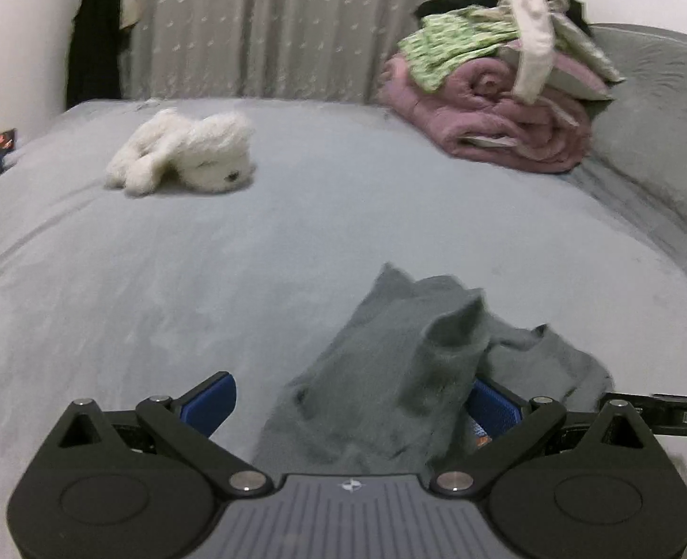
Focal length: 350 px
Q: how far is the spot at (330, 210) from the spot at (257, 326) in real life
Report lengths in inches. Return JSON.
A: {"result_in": 9.7}
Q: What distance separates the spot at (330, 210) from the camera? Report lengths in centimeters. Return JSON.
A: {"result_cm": 48.6}
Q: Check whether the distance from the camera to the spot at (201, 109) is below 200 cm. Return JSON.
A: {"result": true}
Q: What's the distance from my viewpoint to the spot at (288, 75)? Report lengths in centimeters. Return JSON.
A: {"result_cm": 205.7}
